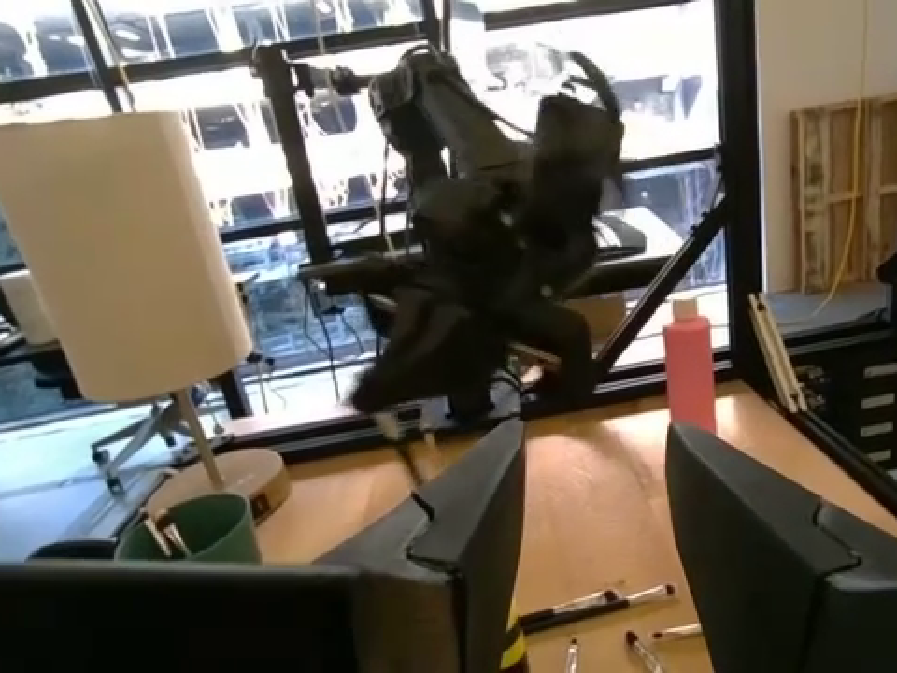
When a scanner sweeps this picture from top to bottom, does it reach the teal cup later than the white cylinder near (94, 186)? -> yes
Which side should I shove the teal cup from, right or left, so it slides out of the frame across the more distant side edge? -> left
